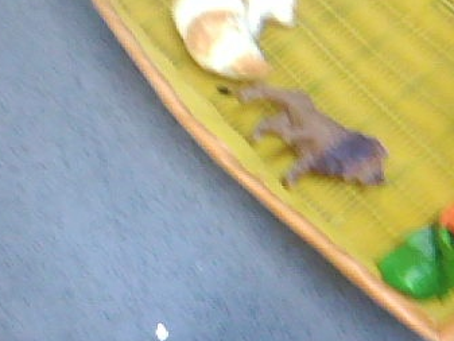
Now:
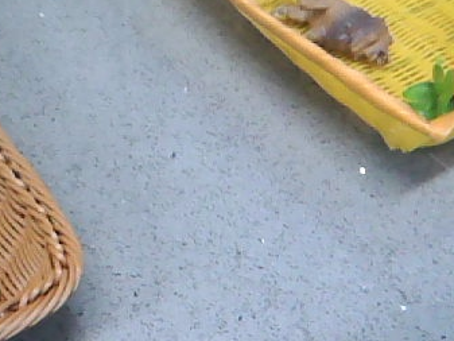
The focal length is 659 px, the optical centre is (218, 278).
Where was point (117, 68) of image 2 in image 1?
[88, 216]
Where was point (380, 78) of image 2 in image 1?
[377, 200]
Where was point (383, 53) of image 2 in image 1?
[378, 175]
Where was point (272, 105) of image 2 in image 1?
[260, 248]
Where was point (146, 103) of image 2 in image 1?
[124, 263]
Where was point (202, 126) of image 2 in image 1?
[188, 287]
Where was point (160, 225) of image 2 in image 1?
out of view
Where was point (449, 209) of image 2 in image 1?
out of view
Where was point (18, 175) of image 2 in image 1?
out of view
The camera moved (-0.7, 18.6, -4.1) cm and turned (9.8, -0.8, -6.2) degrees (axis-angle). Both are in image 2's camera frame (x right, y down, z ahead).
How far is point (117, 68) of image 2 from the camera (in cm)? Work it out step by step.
Same point in image 1: (88, 216)
Lens distortion: small
With the camera's turn undone = (88, 216) rotated by (-9.8, 0.8, 6.2) degrees = (99, 316)
Disparity in y = 316 - 68 = 248 px
Pixels from centre = 316 - 278 = 38 px
Depth = (focal length * move down - pixels from centre * move ahead) / disparity = (659 * 18.6 - 38 * (-4.1)) / 248 = (12257.4 - (-155.8)) / 248 = 12413.2 / 248 = 50.1 cm
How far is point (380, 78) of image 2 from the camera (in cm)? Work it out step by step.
Same point in image 1: (377, 200)
Lens distortion: small
With the camera's turn undone = (377, 200) rotated by (-9.8, 0.8, 6.2) degrees = (388, 331)
Disparity in y = 331 - 78 = 253 px
Pixels from centre = 331 - 278 = 53 px
Depth = (focal length * move down - pixels from centre * move ahead) / disparity = (659 * 18.6 - 53 * (-4.1)) / 253 = (12257.4 - (-217.3)) / 253 = 12474.7 / 253 = 49.3 cm
